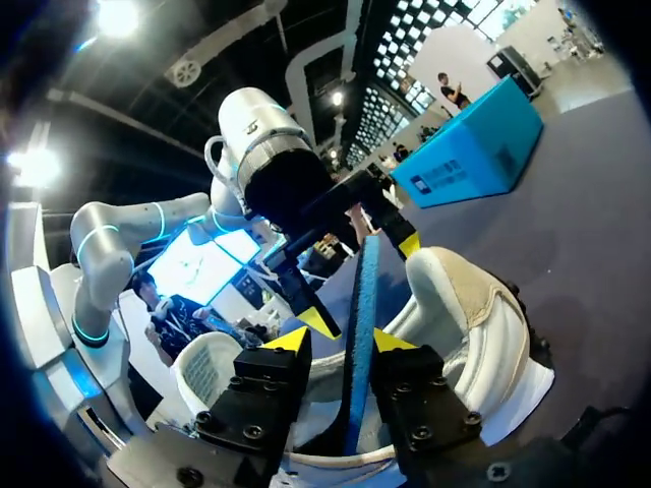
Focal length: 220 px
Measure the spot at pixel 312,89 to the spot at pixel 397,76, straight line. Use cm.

278.1 centimetres

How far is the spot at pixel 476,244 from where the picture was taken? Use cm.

25.9 centimetres

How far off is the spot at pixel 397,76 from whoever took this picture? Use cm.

505.3 centimetres

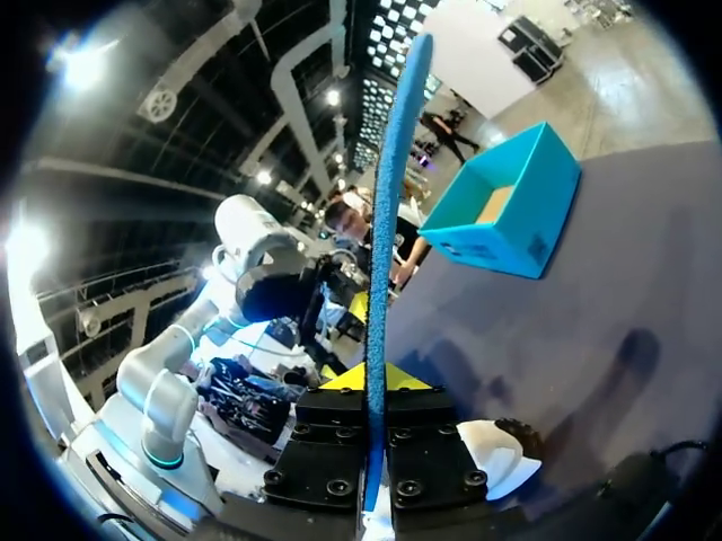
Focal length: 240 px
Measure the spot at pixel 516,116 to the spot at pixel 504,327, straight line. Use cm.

465.3 centimetres

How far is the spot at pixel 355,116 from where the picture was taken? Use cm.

677.0 centimetres

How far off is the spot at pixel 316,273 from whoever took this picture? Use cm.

26.7 centimetres

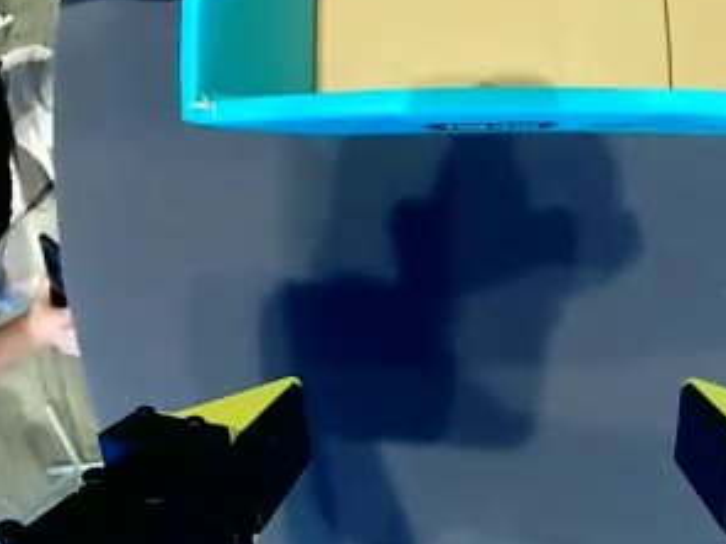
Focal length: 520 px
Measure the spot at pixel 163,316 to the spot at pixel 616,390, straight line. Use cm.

31.6 centimetres

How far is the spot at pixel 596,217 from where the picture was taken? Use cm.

27.9 centimetres

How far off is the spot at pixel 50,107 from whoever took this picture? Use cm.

37.0 centimetres

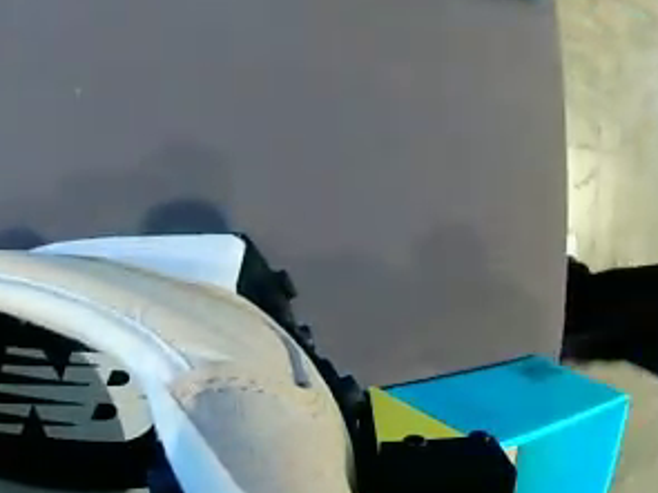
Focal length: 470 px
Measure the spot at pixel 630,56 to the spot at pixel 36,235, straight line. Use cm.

203.1 centimetres

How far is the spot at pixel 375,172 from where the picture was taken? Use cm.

40.2 centimetres

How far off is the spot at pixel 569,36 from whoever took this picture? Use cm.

139.9 centimetres

